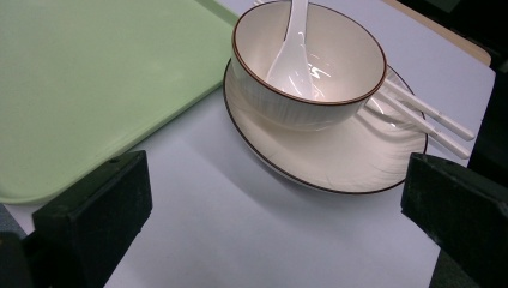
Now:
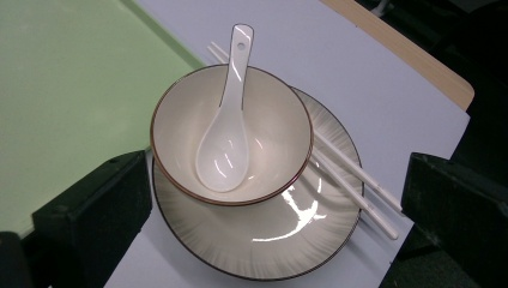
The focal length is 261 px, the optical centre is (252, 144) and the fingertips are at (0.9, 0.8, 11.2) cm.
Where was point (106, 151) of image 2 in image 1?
[166, 95]
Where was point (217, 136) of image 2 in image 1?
[283, 67]
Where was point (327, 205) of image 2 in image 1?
[389, 140]
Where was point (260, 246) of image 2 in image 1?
[333, 172]
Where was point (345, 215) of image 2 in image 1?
[409, 144]
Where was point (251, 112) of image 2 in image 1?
[314, 46]
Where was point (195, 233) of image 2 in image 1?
[274, 157]
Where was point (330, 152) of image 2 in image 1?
[392, 89]
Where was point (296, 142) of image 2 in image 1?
[363, 72]
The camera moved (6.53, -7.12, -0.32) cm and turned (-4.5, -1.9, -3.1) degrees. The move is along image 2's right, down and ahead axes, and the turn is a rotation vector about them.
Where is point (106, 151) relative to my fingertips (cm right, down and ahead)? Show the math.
Match in image 1: (166, 95)
Lens distortion: small
Corrected for the turn = (166, 95) rotated by (4.5, 1.9, 3.1) degrees = (177, 70)
Shift in y = 70 - 151 = -81 px
Pixels from centre = 70 - 144 = -74 px
Depth = (focal length × move down - pixels from centre × move ahead) / shift = (261 × (-7.12) - (-74) × (-0.32)) / (-81) = (-1858.32 - 23.68) / (-81) = -1882 / (-81) = 23.2 cm
Right of the camera ≈ -13.2 cm
Down from the camera ≈ 0.6 cm
From the fingertips = (right, down, depth) - fingertips = (-13.2, 0.6, 23.2) - (0.9, 0.8, 11.2) = (-14.1, -0.2, 12.0) cm
Between the fingers? no
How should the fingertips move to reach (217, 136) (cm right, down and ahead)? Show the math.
Match in image 1: (283, 67)
Lens distortion: small
Corrected for the turn = (283, 67) rotated by (4.5, 1.9, 3.1) degrees = (298, 46)
Shift in y = 46 - 136 = -90 px
Pixels from centre = 46 - 144 = -98 px
Depth = (focal length × move down - pixels from centre × move ahead) / shift = (261 × (-7.12) - (-98) × (-0.32)) / (-90) = (-1858.32 - 31.36) / (-90) = -1889.68 / (-90) = 21.0 cm
Right of the camera = (x - centre x) × depth / focal length = (217 - 252) × 21.0 / 261 = -2.8 cm
Down from the camera = (y - centre y) × depth / focal length = (136 - 144) × 21.0 / 261 = -0.6 cm
From the fingertips = (right, down, depth) - fingertips = (-2.8, -0.6, 21.0) - (0.9, 0.8, 11.2) = (-3.7, -1.4, 9.8) cm
Between the fingers? no
